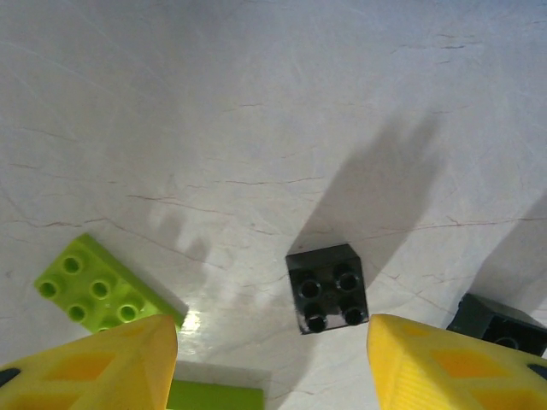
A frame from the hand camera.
Seen from the camera, the black cube @ x=328, y=288 lies at a depth of 144mm.
The distance from the camera to the point at x=117, y=237 comes out to 157mm.
The black cube @ x=328, y=288 and the point at x=255, y=356 sit about 60mm from each other.
The distance from the camera to the point at x=255, y=356 comes out to 171mm.
The point at x=201, y=107 lies at roughly 146mm from the camera.
